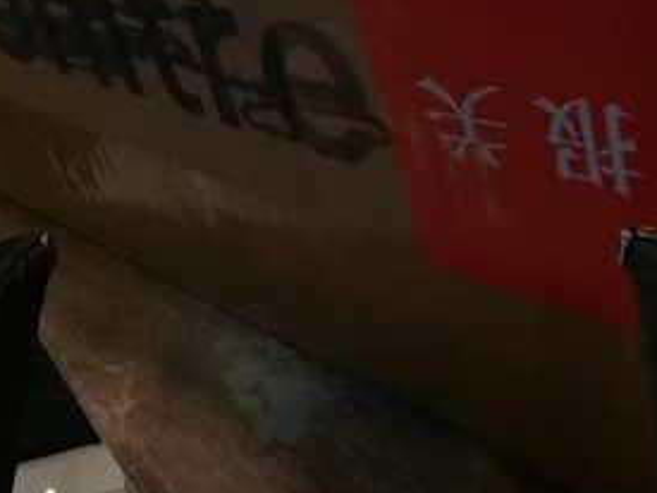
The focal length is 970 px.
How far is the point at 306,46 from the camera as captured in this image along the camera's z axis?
0.593 feet

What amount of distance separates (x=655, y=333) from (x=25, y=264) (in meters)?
0.06

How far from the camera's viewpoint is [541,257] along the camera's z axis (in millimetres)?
169

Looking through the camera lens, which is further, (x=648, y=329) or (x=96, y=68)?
(x=96, y=68)

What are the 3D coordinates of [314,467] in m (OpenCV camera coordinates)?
(-0.004, 0.048, 0.227)

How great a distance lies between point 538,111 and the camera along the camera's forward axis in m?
0.14

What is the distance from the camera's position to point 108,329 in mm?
275

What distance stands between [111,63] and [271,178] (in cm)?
6.1

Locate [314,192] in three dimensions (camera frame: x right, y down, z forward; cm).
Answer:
(-0.3, -1.2, 21.2)

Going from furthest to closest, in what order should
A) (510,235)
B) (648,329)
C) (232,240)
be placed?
(232,240)
(510,235)
(648,329)

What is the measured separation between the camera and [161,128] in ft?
0.81

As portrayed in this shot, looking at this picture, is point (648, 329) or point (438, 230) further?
point (438, 230)

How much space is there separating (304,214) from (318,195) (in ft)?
0.04

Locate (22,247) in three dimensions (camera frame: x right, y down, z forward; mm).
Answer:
(-32, 0, 101)

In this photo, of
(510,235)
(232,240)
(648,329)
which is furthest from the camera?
(232,240)

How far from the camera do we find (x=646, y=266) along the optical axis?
10.4cm

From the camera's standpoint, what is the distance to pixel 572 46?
0.14 metres

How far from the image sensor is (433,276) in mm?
201

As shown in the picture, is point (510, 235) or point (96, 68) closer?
point (510, 235)

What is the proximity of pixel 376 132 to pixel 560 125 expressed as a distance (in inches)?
1.76

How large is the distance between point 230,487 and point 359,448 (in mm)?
30

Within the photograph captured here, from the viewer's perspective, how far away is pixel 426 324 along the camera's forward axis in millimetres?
215

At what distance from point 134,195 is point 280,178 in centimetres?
7.9
